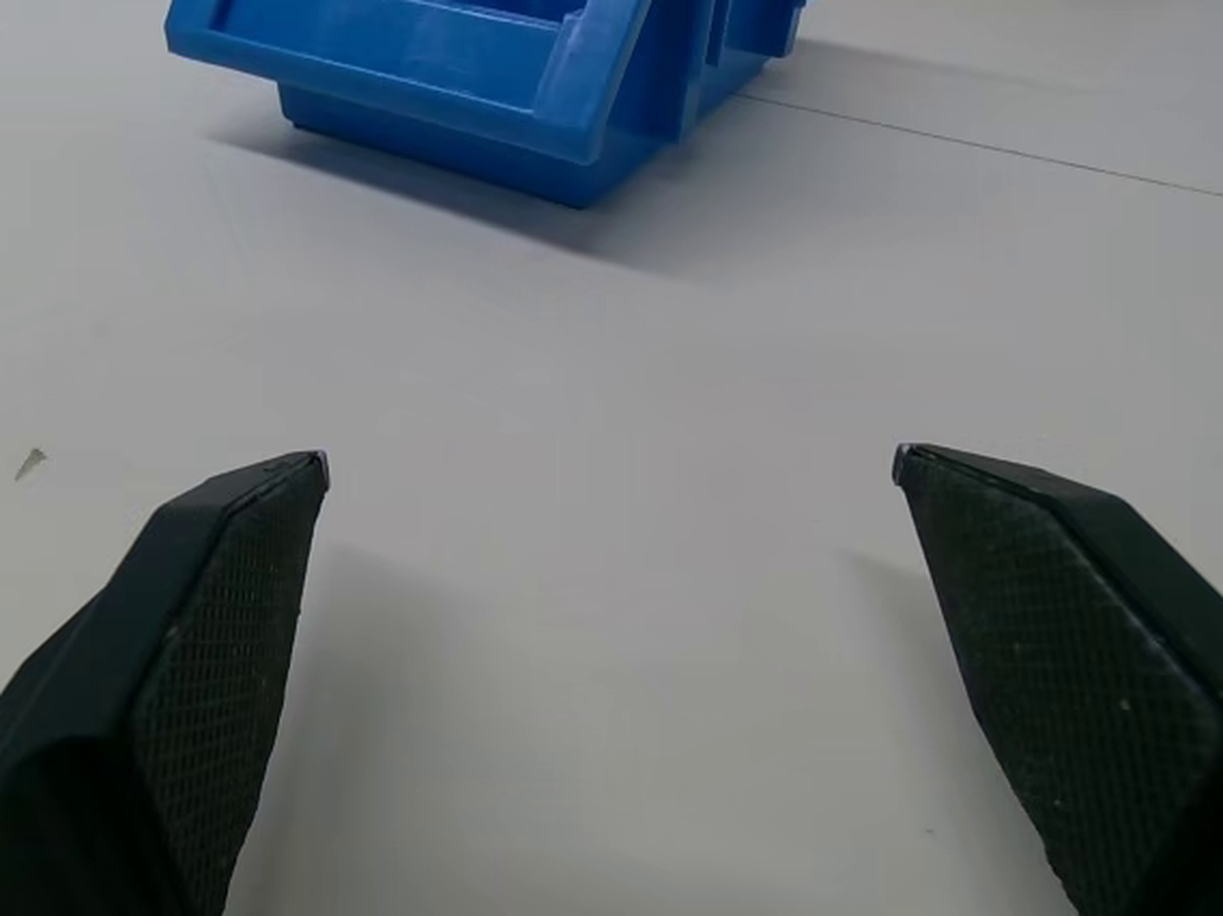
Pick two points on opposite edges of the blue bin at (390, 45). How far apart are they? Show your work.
Actual size ≈ 16.3 cm
Edge pixels: (170, 45), (789, 45)
Size in the image = 789 - 170 = 619 px
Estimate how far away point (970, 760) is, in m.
0.092
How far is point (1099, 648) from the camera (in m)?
0.066
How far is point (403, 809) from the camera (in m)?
0.089
